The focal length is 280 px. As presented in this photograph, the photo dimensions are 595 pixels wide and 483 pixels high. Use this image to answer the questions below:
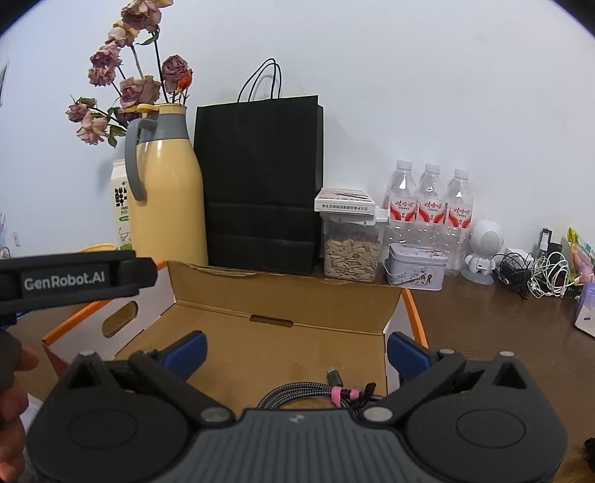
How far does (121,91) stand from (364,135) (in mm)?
496

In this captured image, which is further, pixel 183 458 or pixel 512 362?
pixel 512 362

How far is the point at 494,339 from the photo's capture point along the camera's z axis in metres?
0.315

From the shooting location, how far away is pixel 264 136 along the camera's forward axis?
17.77 inches

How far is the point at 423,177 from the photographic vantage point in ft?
1.660

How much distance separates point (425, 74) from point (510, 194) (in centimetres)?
32.9

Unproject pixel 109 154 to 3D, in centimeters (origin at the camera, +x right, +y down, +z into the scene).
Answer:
(-56.4, -34.3, 63.6)

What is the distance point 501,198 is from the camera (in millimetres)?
489

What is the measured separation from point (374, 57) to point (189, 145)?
0.420m

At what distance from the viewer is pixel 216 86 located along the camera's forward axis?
0.522m

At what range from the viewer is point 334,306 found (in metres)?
0.333

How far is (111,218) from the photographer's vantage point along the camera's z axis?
711 mm

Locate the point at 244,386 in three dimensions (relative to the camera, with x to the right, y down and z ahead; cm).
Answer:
(-5.4, 11.8, 25.5)

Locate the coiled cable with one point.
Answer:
(316, 392)

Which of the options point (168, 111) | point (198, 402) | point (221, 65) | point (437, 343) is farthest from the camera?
point (221, 65)

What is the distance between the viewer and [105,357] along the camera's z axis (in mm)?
246

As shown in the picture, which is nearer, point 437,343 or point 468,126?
point 437,343

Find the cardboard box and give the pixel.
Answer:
[283,297]

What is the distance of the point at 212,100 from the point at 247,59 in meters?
0.128
